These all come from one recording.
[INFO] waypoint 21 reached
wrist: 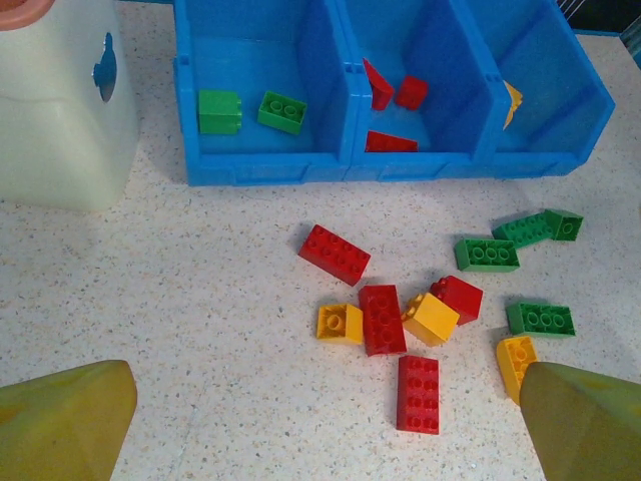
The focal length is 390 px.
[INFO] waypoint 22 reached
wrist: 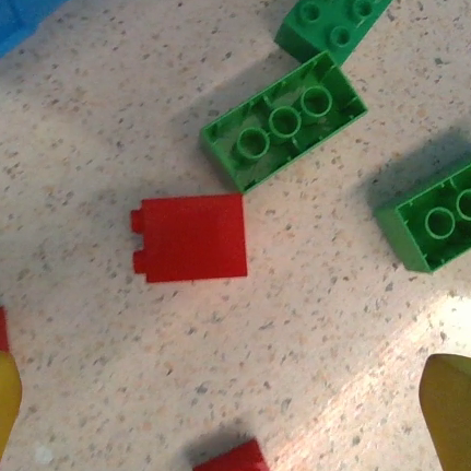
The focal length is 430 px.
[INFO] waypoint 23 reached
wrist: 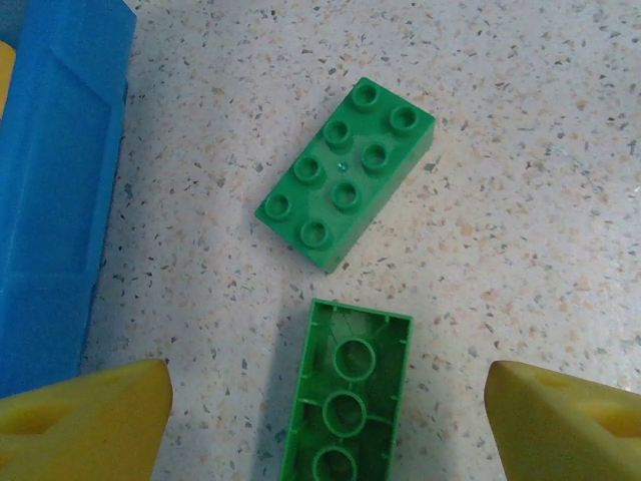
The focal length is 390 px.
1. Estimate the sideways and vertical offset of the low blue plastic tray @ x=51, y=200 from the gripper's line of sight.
left 88 mm, then up 28 mm
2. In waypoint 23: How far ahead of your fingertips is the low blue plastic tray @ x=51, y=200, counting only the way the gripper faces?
approximately 46 mm
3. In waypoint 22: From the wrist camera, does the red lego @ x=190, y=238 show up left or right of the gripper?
left
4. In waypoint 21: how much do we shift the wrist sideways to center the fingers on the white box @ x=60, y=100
left 163 mm
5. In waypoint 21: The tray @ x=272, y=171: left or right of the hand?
left
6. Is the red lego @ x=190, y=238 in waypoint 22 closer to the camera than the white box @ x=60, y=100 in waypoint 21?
yes
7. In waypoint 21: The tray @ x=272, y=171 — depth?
approximately 366 mm
